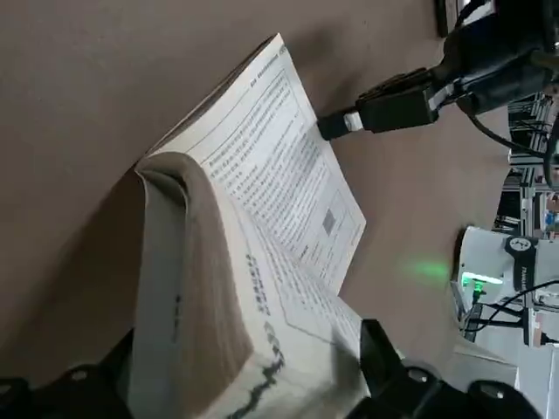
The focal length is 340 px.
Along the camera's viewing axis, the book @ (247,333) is 104 millimeters out.
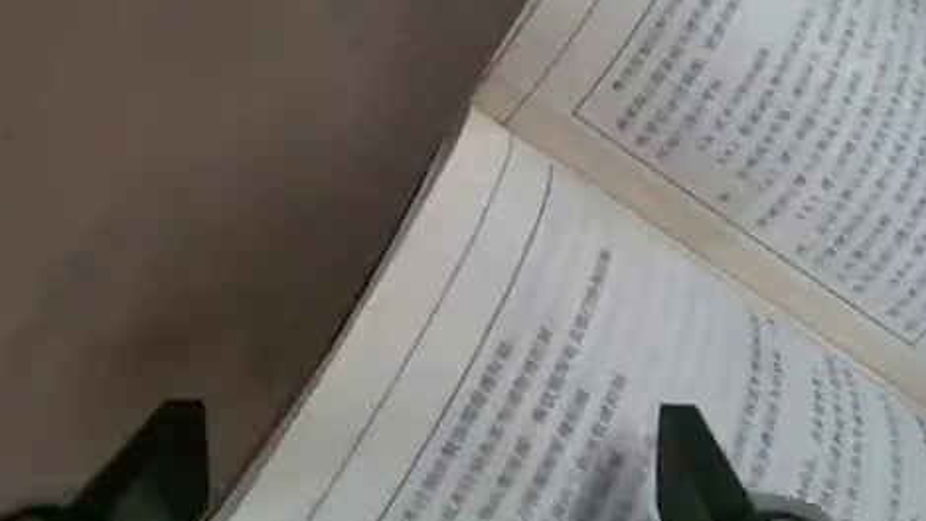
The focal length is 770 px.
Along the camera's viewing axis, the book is 198 millimeters out.
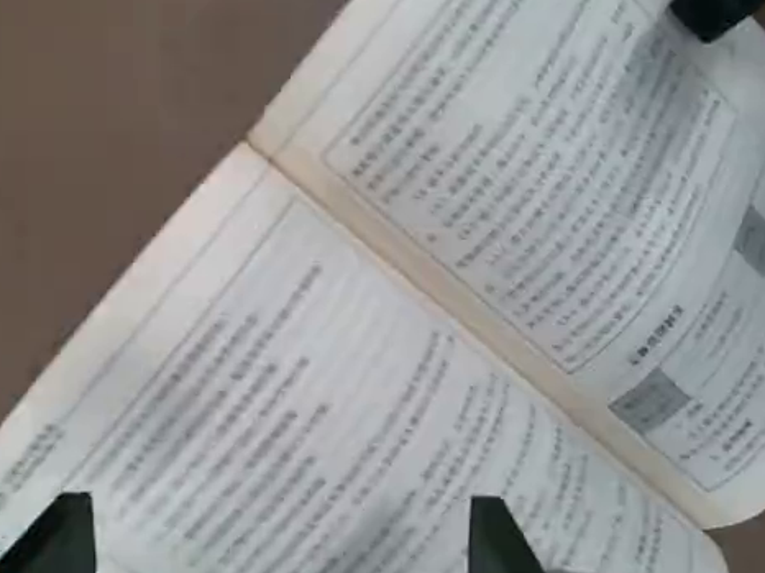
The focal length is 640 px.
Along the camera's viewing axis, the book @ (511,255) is 212 millimeters out.
